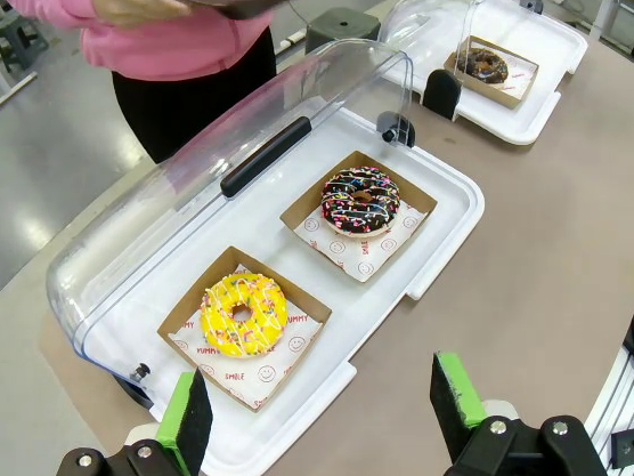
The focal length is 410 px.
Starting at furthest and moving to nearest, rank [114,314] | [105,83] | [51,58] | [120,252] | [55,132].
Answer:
[51,58], [105,83], [55,132], [114,314], [120,252]

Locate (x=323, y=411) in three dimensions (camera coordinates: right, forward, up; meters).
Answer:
(0.007, 0.401, -0.179)

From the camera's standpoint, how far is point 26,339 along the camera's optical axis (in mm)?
1373

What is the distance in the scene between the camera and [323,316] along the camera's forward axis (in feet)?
1.42

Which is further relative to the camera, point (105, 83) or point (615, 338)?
point (105, 83)

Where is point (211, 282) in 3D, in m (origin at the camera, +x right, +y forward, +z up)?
(-0.118, 0.449, -0.050)

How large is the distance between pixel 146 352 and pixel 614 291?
589 mm

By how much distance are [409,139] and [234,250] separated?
26.4 centimetres

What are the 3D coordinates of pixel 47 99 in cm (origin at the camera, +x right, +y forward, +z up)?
(-177.8, 221.3, 92.3)

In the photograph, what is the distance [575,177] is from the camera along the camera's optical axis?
533 mm

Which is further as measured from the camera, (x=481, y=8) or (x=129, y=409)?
(x=481, y=8)

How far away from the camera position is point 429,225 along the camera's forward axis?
489mm

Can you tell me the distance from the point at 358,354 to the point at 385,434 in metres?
0.09

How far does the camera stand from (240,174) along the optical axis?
0.999 feet

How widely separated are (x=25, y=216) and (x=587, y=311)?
87.67 inches

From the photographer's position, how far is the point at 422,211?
498 mm

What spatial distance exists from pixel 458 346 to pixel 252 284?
0.772ft

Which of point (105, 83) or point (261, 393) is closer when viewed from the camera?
point (261, 393)

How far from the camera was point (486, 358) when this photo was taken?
416mm

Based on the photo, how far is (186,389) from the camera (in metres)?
0.12

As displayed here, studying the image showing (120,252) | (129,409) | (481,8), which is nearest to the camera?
(120,252)

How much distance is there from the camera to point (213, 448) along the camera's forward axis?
37.3 centimetres

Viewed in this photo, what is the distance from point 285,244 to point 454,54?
1.453ft
